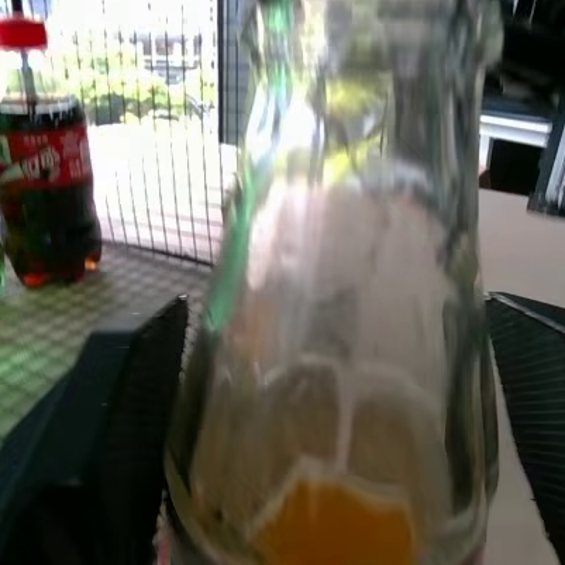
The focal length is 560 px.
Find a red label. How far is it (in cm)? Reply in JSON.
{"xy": [35, 158], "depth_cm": 31.1}
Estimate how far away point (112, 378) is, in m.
0.07
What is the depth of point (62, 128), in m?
0.32
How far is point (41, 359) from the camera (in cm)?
28.0
